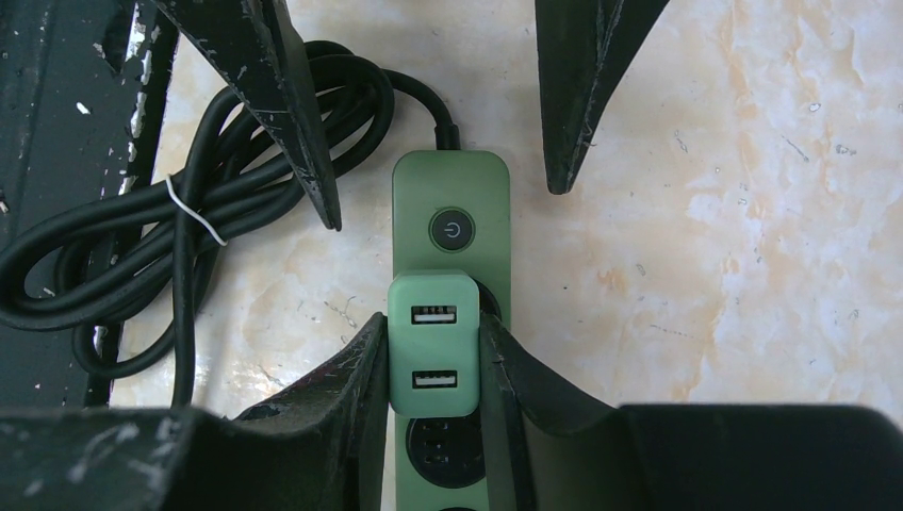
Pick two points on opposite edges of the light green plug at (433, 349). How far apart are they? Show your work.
True size ≈ 4.0 cm
Edges: (433, 272), (433, 416)
Apparent size = 416 - 272 = 144 px
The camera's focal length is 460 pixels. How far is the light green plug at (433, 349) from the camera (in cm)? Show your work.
Distance from the camera = focal length · true size / apparent size = 460 · 4.0 / 144 = 12.8 cm
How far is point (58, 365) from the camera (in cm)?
19.0
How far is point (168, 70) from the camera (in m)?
0.196
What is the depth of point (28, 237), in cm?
16.7
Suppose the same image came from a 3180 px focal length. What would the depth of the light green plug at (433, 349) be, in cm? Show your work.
Distance from the camera = focal length · true size / apparent size = 3180 · 4.0 / 144 = 88.3 cm
